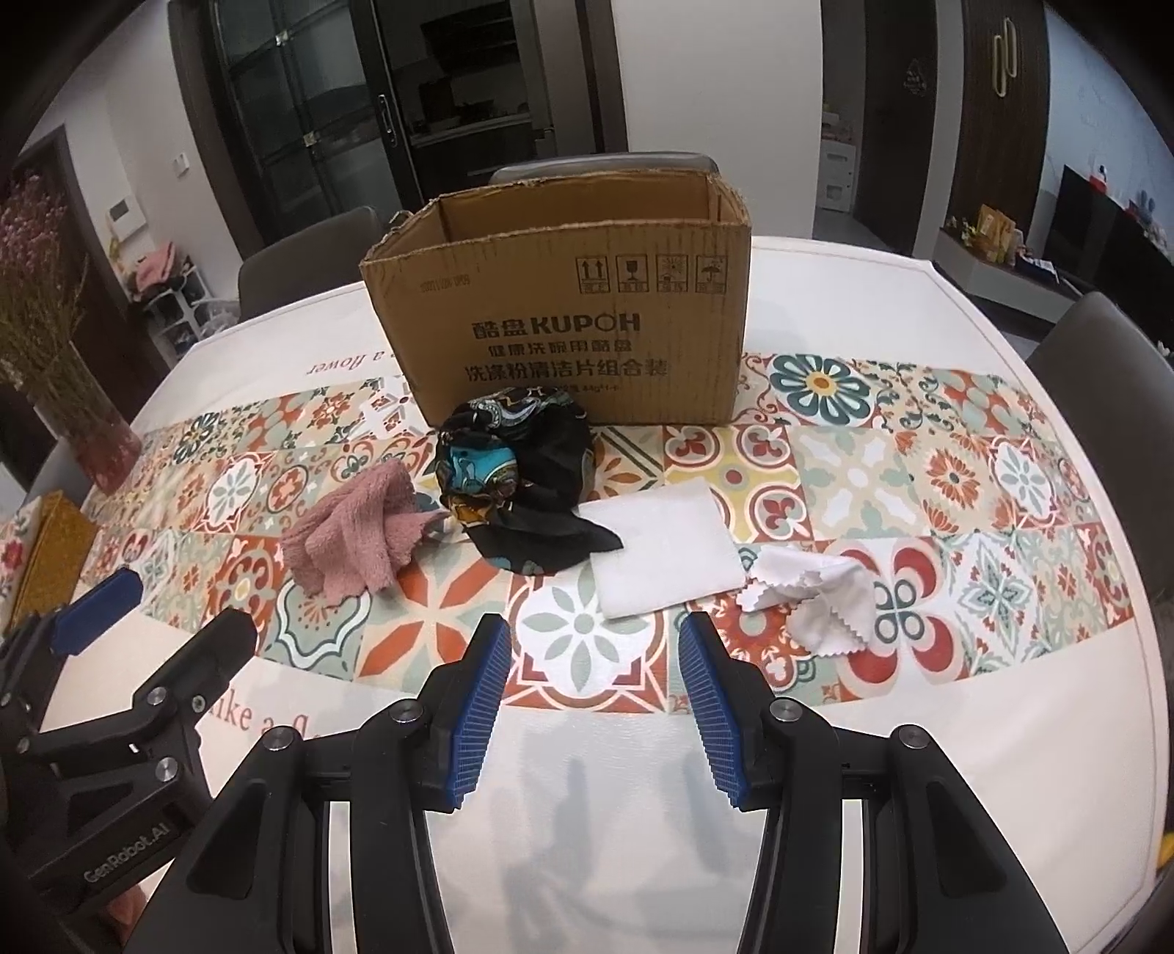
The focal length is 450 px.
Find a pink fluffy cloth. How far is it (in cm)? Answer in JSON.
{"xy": [353, 533], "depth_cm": 24.3}
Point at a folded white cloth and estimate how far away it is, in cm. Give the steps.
Position in the image: (661, 551)
Edges: (591, 564), (729, 532)
Span in pixels = √((729 - 591)² + (564 - 532)²) = 142 px
True span ≈ 8.1 cm
Depth = focal length × true span / span in pixels = 450 × 8.1 / 142 = 25.7 cm
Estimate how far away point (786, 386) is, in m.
0.333
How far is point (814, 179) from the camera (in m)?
1.005
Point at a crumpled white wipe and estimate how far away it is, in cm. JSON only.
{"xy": [808, 588], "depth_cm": 20.1}
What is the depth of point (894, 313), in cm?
39.8
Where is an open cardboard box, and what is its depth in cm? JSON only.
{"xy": [573, 323], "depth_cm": 25.2}
